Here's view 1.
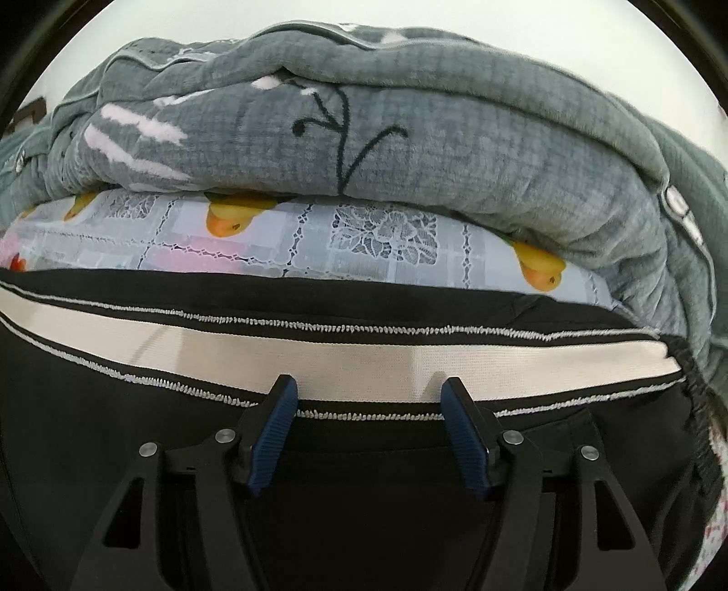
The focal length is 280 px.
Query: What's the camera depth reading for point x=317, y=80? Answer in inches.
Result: Point x=317, y=80 sits about 5.3 in away.
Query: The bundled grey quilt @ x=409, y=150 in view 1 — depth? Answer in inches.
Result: Its depth is about 5.7 in.
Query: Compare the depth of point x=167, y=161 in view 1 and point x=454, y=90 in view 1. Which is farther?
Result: It's point x=167, y=161 in view 1.
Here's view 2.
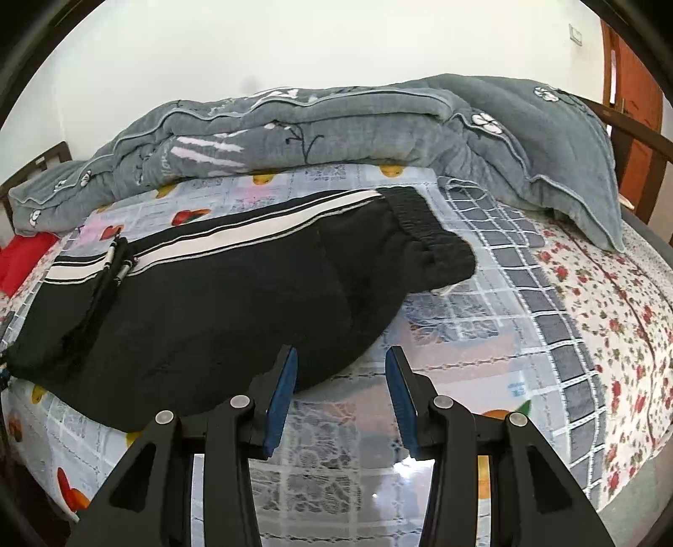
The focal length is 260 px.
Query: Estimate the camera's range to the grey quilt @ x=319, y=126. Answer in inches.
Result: I'd say 15.5 in.
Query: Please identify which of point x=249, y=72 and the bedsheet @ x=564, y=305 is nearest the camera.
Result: It's the bedsheet @ x=564, y=305.
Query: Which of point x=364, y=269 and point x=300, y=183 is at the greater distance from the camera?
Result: Point x=300, y=183 is further away.
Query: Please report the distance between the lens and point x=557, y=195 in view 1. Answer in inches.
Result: It's 5.8 in away.
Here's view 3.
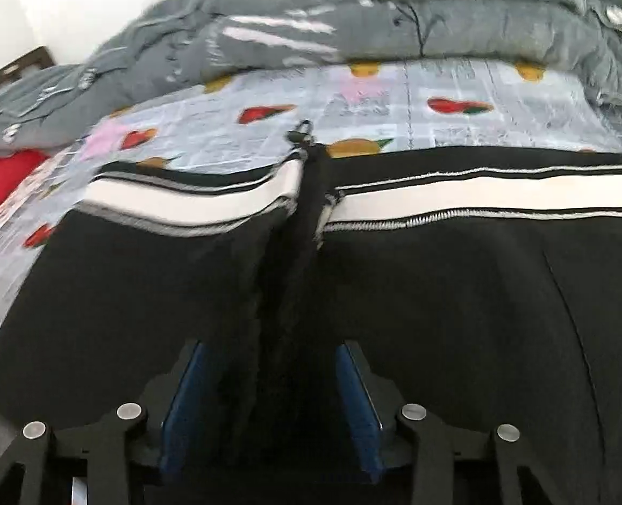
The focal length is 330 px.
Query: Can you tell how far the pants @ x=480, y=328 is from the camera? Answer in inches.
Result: It's about 5.3 in away.
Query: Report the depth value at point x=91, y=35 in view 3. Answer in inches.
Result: Its depth is about 28.9 in.
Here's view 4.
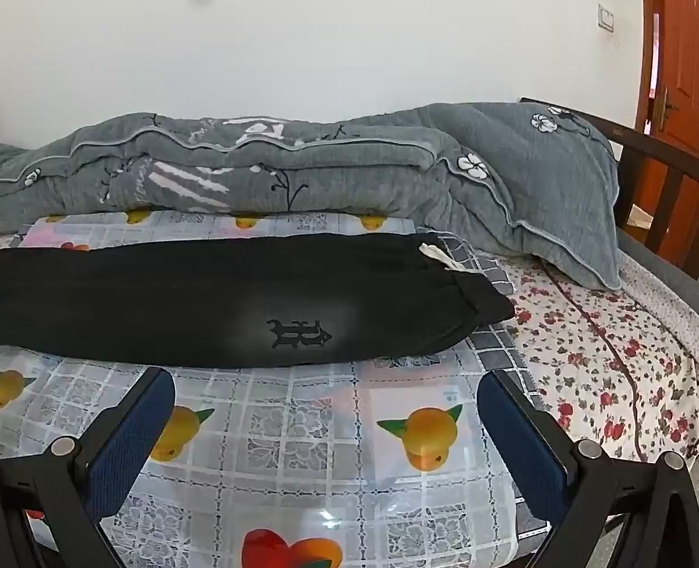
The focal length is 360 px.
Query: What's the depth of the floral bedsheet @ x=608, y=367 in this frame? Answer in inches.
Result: The floral bedsheet @ x=608, y=367 sits about 14.7 in away.
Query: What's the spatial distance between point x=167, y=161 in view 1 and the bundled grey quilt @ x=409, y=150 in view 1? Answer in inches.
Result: Estimated: 6.8 in.
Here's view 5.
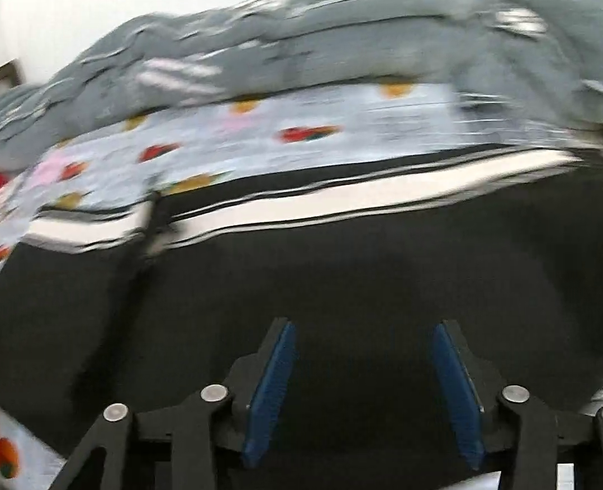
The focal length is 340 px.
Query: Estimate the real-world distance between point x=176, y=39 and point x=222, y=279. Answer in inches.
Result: 20.7 in or so.
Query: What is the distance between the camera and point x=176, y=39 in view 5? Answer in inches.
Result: 20.7 in or so.
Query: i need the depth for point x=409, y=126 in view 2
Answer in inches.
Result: Roughly 15.1 in.
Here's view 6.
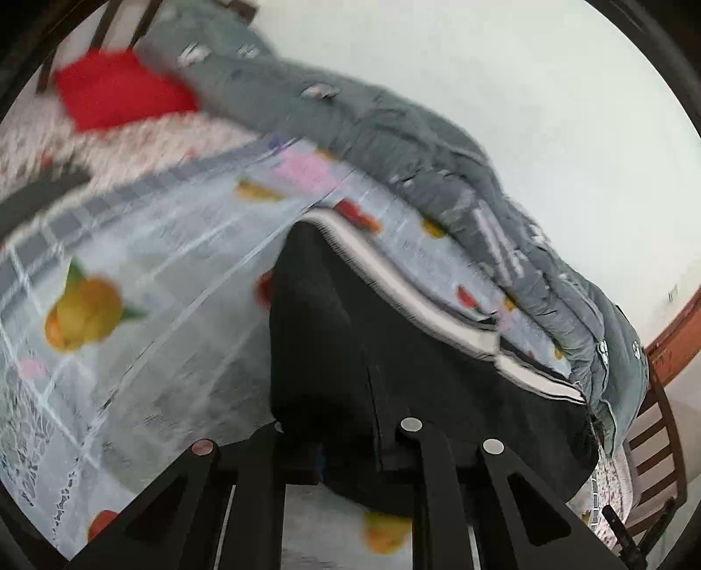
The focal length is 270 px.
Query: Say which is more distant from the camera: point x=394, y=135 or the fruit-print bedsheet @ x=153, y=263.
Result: Farther: point x=394, y=135
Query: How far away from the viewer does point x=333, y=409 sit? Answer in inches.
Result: It's 3.7 in away.
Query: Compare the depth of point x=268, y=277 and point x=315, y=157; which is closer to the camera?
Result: Point x=268, y=277, it seems.
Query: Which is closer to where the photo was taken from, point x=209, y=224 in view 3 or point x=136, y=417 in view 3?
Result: Point x=136, y=417 in view 3 is the nearer one.
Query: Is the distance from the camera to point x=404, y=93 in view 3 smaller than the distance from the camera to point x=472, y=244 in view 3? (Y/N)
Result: N
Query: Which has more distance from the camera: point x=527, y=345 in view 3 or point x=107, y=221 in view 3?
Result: Point x=107, y=221 in view 3 is more distant.
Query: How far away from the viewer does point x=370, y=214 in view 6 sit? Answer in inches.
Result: Somewhere near 16.4 in.
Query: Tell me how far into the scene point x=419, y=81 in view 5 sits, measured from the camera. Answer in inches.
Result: The depth is 18.0 in.
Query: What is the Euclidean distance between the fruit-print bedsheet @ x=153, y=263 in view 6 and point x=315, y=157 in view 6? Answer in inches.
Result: About 13.8 in.
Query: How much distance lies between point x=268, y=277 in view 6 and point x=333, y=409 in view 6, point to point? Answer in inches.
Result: Just about 5.7 in.
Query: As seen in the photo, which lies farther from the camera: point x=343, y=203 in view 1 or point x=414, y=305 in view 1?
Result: Point x=343, y=203 in view 1, I'd say.
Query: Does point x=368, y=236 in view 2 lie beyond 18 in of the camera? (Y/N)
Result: N
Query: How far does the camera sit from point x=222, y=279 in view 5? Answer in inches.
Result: Estimated at 9.3 in.
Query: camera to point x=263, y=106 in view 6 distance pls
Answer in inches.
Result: Maybe 15.2 in.
